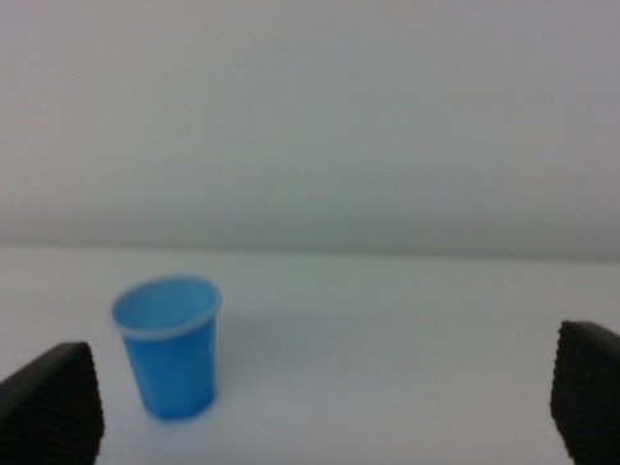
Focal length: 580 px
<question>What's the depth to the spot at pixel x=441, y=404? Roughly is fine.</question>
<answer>About 0.39 m.</answer>
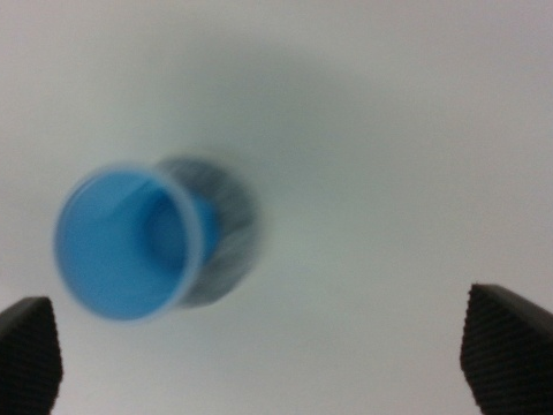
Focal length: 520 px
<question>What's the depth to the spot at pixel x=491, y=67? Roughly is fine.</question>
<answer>About 0.27 m.</answer>
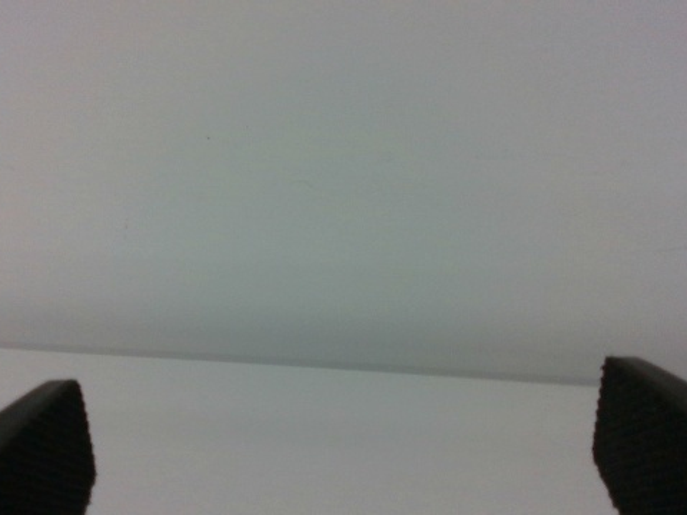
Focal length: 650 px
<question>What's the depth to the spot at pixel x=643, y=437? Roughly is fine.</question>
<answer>About 0.11 m.</answer>
